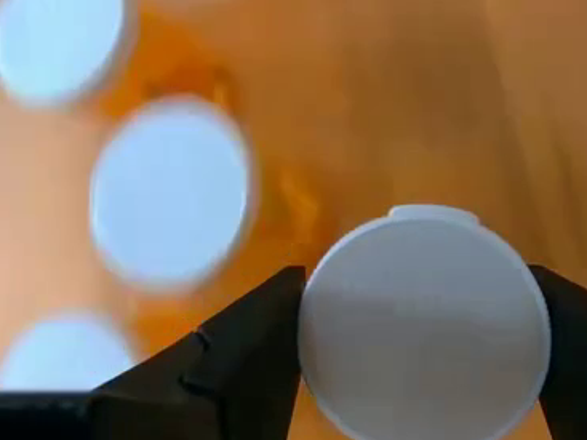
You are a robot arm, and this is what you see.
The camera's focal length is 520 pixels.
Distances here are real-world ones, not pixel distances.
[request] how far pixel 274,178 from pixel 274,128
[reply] 2.0 centimetres
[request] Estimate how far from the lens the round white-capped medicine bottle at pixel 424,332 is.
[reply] 8.6 centimetres
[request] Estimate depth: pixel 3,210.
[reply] 26.0 centimetres
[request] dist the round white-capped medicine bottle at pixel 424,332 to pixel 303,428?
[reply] 11.6 centimetres
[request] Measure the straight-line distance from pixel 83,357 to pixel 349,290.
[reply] 8.2 centimetres
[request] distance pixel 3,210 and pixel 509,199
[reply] 22.5 centimetres
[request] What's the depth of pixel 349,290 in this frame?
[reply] 8.9 centimetres
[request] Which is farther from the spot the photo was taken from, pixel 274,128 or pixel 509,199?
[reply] pixel 274,128
